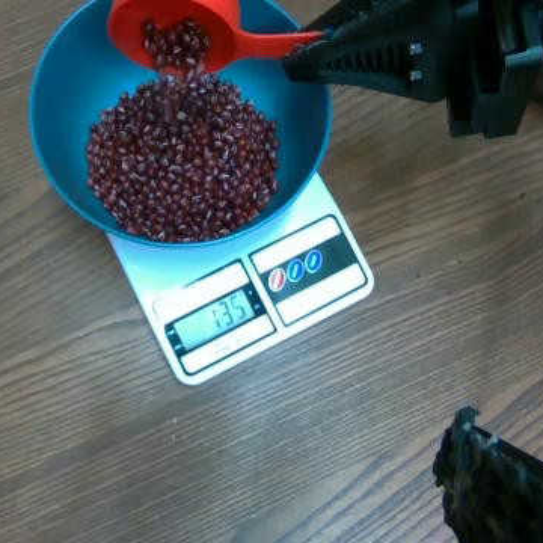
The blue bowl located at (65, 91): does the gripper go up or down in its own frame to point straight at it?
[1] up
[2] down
[1]

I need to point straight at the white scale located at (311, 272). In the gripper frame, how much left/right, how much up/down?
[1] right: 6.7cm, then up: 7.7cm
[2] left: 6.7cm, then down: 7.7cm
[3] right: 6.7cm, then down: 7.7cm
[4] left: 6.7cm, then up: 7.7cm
[3]

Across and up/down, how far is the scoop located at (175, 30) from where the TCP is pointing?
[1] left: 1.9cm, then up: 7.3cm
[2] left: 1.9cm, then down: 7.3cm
[1]

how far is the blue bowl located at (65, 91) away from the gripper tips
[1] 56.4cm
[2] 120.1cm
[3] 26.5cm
[3]

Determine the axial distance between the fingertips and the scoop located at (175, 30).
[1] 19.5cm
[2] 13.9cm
[1]

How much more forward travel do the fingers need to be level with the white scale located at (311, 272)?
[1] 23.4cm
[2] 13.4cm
[1]

